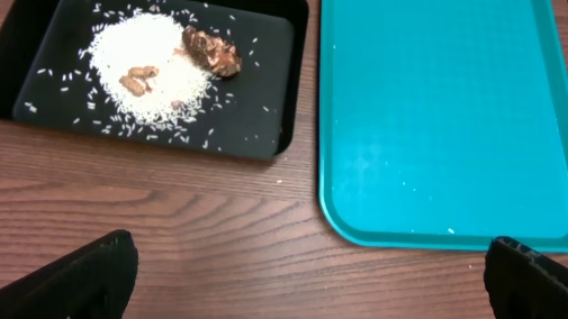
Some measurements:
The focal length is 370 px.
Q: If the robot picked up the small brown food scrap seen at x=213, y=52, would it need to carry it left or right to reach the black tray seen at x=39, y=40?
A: left
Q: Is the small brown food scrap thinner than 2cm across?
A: no
